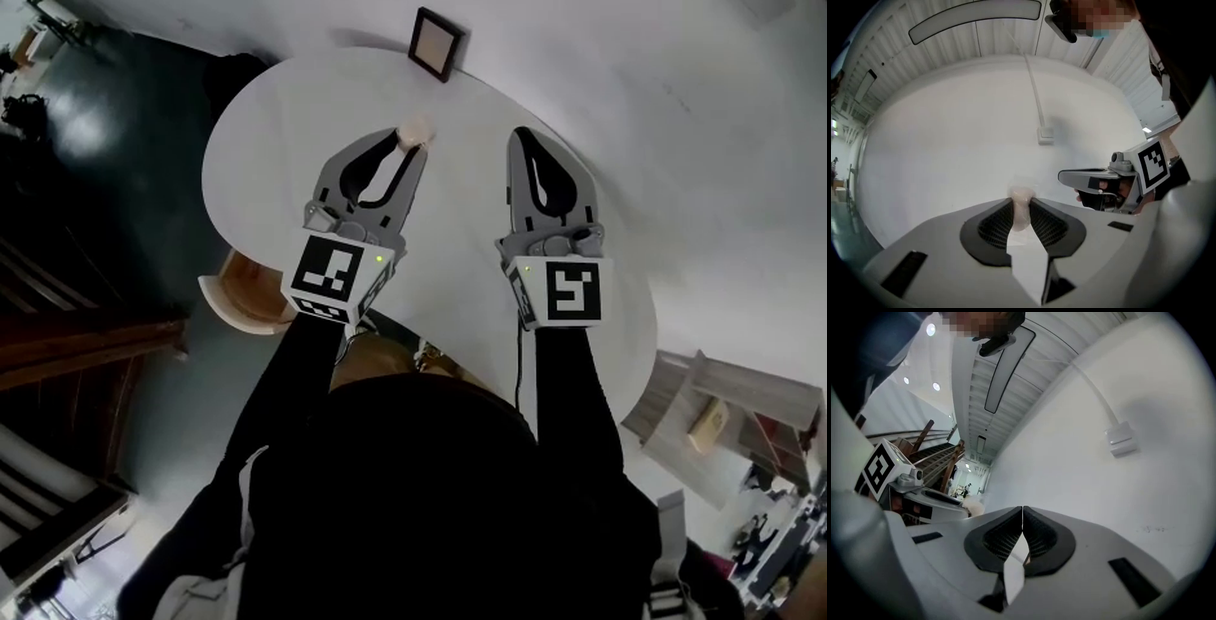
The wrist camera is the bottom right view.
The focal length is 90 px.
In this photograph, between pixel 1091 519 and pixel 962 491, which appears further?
pixel 962 491

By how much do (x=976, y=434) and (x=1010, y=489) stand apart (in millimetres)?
2419

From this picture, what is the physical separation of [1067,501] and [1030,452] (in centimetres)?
53.5

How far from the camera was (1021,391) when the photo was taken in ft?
3.935

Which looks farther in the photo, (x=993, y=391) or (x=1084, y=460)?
(x=993, y=391)

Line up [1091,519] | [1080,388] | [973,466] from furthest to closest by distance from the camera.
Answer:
[973,466] → [1080,388] → [1091,519]

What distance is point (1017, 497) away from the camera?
0.735 metres

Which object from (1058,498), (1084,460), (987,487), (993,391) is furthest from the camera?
(987,487)

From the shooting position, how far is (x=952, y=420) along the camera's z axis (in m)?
3.757

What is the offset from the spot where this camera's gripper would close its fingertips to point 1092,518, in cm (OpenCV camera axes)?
(22.7, 12.4, 11.4)

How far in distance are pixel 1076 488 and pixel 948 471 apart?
3136 mm

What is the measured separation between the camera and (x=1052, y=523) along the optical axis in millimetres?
64

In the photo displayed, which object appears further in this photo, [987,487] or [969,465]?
[969,465]

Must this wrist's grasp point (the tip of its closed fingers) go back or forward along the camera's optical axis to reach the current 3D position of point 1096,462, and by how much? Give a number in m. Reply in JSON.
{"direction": "forward", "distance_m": 0.171}

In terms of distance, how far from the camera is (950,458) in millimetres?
2296

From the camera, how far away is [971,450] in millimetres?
3829

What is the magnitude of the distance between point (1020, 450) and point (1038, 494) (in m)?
0.681

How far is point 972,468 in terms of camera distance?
15.552 feet

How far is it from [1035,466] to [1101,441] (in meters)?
0.436

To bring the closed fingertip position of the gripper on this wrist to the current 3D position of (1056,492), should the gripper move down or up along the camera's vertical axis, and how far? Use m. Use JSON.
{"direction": "down", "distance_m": 0.085}

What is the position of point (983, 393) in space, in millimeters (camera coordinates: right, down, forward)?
(-702, -1242, 1300)

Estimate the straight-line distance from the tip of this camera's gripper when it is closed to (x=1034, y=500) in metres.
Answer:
0.458

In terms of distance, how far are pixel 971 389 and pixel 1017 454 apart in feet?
4.830

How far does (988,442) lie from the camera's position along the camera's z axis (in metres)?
2.988

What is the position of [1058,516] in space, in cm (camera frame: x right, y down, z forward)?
(3.3, 5.0, 7.5)

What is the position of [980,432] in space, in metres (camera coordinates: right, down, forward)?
(-1.239, -0.912, 2.466)

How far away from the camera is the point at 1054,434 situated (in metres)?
0.570
